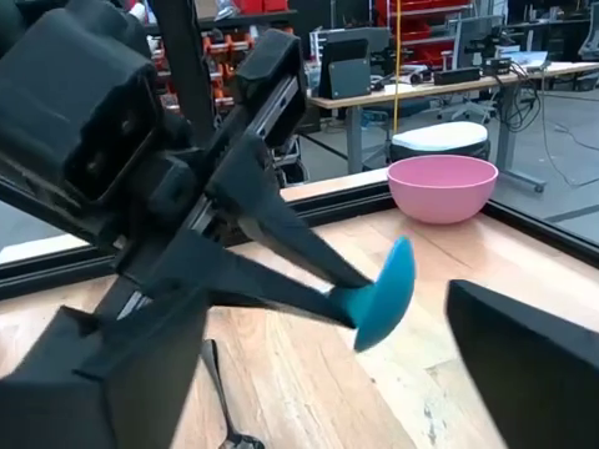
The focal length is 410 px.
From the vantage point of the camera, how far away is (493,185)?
549mm

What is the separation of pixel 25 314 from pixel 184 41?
37.2 centimetres

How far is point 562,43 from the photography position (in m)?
5.198

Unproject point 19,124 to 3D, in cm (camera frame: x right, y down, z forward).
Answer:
(-7.9, -2.8, 11.0)

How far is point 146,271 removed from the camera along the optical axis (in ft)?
0.498

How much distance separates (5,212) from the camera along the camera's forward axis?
10.228 feet

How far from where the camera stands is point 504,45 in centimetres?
299.5

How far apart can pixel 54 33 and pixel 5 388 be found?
114 mm

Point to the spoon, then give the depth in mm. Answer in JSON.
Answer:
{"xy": [386, 299], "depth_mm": 127}

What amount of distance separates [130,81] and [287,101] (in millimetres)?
89

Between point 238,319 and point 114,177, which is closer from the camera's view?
point 114,177

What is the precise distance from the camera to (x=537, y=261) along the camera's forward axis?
0.482 metres

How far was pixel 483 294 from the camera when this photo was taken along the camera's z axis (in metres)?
0.094

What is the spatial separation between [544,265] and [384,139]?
9.567ft

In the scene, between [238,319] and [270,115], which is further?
[238,319]

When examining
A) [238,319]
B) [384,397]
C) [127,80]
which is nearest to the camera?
[127,80]

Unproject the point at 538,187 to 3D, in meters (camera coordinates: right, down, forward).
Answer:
(1.564, -0.241, 2.689)

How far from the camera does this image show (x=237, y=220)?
168 mm
